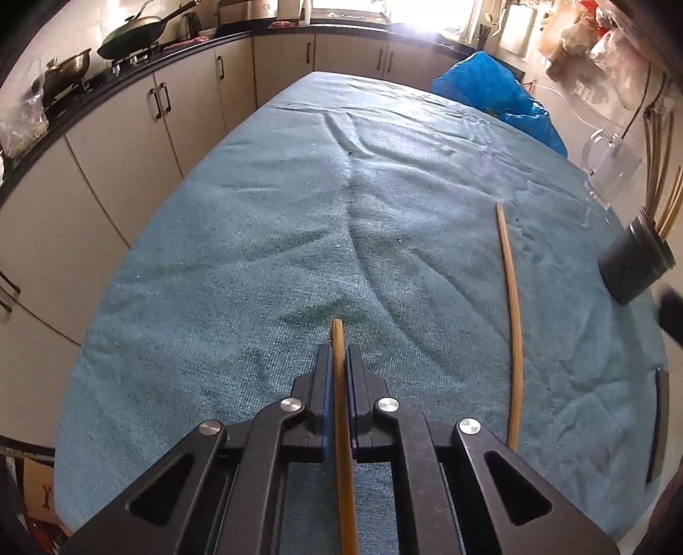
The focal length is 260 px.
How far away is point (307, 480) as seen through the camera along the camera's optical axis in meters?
0.10

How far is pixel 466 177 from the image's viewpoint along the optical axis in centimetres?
23.2

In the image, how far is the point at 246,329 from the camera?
13.1cm

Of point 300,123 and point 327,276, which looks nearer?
point 327,276

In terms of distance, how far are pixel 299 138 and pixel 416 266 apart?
17.8cm

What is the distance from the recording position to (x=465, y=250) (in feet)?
0.58

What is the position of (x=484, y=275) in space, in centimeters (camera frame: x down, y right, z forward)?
(-0.7, 10.5, 16.8)

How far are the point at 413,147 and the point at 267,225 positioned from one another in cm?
18.6

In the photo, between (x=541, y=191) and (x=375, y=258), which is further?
(x=541, y=191)

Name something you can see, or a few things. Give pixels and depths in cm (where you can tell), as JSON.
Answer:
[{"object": "towel-covered table", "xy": [298, 238], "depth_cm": 16.5}, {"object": "black counter", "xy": [127, 77]}, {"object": "wok", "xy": [132, 36]}]

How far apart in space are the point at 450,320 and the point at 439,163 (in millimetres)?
178

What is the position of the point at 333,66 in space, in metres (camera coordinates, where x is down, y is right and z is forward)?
(-1.157, -0.028, 1.025)

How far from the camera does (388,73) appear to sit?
1.01 metres

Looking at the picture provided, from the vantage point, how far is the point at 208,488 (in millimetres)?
46

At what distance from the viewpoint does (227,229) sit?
16.3 cm

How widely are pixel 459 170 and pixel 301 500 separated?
0.987 feet

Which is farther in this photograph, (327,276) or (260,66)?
(260,66)

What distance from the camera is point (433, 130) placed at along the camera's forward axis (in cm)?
28.5
